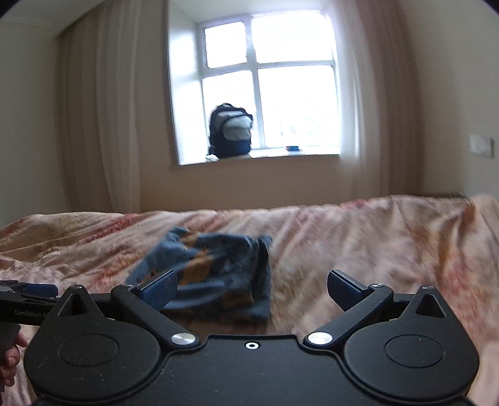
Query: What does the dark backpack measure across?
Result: 30.9cm
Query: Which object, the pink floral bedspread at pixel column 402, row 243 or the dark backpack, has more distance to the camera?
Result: the dark backpack
